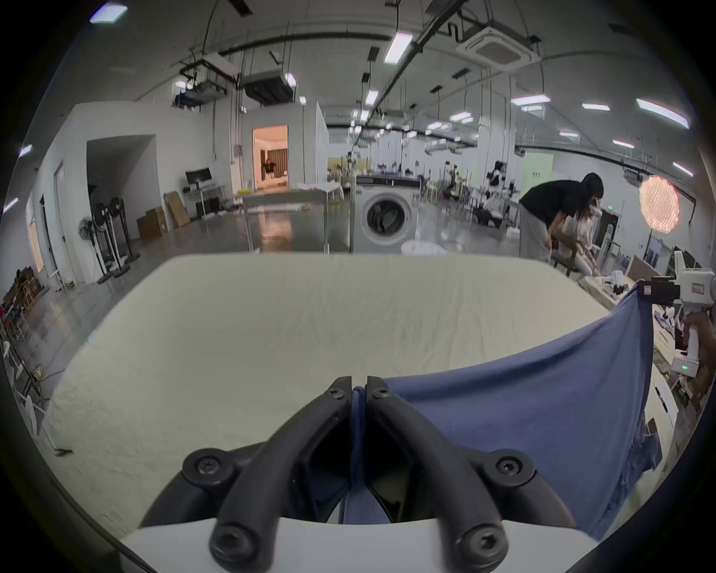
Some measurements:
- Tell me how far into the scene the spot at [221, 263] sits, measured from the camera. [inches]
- Approx. 27.8 inches.
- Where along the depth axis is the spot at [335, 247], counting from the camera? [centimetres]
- Approx. 241.9 centimetres.
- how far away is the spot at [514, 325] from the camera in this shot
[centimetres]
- Approx. 46.1 centimetres.
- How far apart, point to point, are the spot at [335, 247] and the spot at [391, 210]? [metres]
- Approx. 0.830 metres.
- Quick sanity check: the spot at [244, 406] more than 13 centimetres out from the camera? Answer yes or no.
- Yes.
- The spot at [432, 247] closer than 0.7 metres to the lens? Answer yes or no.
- No.
